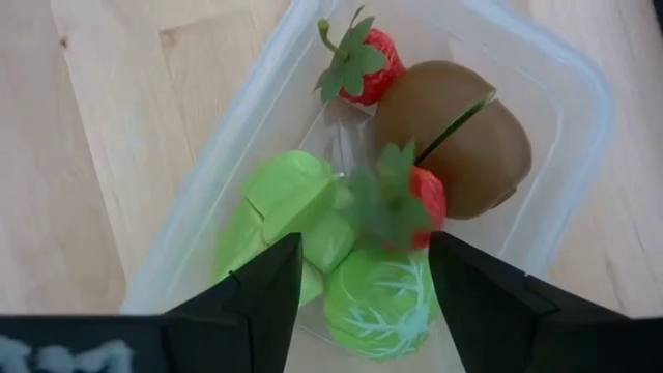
Working rightmost-first in the camera view, which should be grasped before the other, the brown kiwi at [480, 162] or the small strawberry at [367, 66]?
the brown kiwi
An arrow drawn on the photo from the brown kiwi at [480, 162] to the small strawberry at [367, 66] points which way horizontally, left or right?
left
Trimming the image from the bottom edge upward, which of the small strawberry at [367, 66] or the brown kiwi at [480, 162] stays visible longer?
the small strawberry
